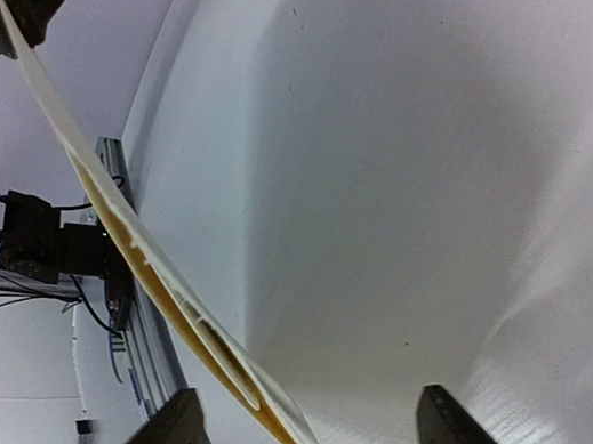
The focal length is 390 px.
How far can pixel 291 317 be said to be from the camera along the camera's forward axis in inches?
7.67

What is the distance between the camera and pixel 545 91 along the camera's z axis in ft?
0.34

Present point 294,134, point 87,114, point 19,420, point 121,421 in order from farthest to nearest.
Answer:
point 19,420, point 87,114, point 121,421, point 294,134

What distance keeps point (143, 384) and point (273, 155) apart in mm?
274

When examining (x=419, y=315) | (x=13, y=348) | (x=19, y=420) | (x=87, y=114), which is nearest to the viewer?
(x=419, y=315)

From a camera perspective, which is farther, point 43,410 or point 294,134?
point 43,410

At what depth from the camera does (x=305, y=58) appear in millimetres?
205

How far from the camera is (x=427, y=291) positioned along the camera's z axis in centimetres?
13.6

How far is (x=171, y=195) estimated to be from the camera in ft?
1.12

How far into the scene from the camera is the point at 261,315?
21.6 cm

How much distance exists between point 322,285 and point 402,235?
4.9 centimetres

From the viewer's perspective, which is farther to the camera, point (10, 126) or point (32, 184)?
point (32, 184)

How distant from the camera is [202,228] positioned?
284 mm

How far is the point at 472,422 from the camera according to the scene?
7.0 centimetres

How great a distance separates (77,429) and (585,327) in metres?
0.85

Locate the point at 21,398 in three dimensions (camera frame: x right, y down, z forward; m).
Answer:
(-1.177, 0.760, 1.279)

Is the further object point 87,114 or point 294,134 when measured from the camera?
point 87,114

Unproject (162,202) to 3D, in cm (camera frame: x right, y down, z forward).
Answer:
(-12.8, -1.8, 36.2)

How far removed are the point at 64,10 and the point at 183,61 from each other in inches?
8.59

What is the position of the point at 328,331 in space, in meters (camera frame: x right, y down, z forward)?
(0.014, 0.050, 0.174)

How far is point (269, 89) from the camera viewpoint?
23.1cm

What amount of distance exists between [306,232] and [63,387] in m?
1.73

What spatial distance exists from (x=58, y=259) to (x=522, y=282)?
0.44 metres
